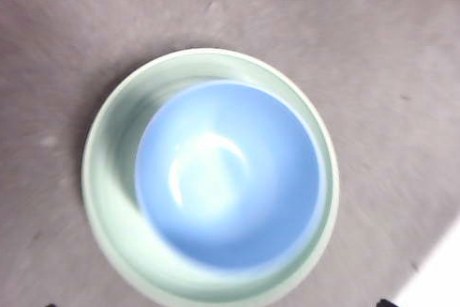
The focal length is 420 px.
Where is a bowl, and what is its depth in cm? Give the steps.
Location: (190, 283)
Edge pixels: (116, 88), (304, 276)
Apparent span = √((304 - 116)² + (276 - 88)²) = 266 px
True span ≈ 20.3 cm
Distance from the camera = focal length · true span / apparent span = 420 · 20.3 / 266 = 32.1 cm
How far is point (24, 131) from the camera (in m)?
0.31
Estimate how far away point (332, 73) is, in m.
0.39
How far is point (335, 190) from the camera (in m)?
0.35
